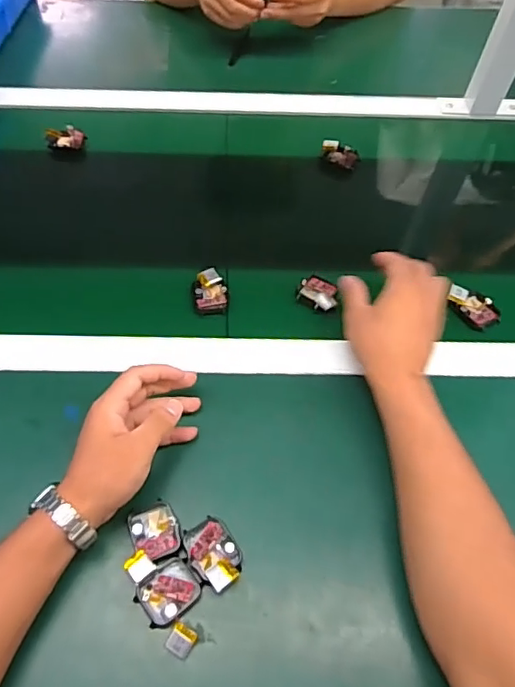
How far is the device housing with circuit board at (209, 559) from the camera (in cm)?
43.9
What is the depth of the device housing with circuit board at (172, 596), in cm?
42.4
